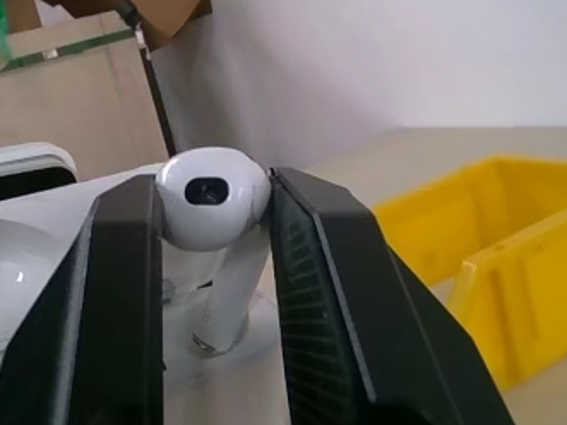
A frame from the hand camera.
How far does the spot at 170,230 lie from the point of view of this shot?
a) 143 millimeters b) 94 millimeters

b)

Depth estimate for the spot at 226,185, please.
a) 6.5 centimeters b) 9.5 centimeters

b)

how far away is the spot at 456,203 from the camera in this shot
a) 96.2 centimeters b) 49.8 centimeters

b)

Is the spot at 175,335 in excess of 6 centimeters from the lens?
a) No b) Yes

b)

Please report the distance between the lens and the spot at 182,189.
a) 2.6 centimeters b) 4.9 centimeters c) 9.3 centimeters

c)

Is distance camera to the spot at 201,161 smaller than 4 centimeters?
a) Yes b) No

b)

